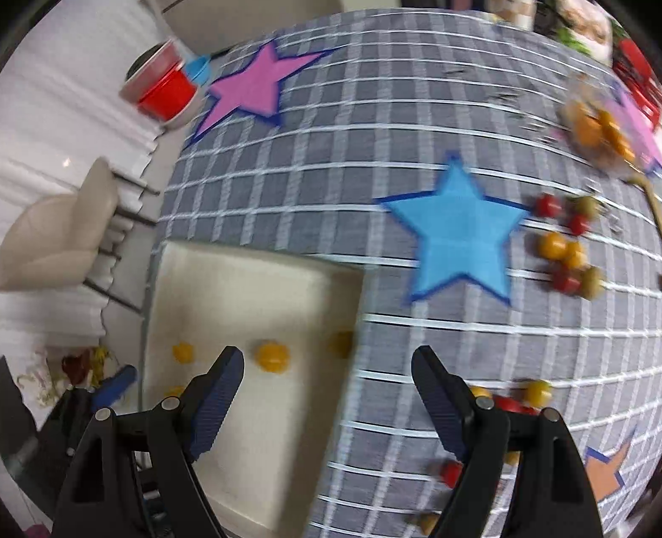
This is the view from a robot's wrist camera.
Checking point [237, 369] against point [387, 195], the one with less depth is point [237, 369].
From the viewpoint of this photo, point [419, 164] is 202 millimeters away.
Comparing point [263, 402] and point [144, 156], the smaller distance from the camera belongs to point [263, 402].
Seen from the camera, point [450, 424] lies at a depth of 66 millimeters.
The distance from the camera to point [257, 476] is 181 millimeters.
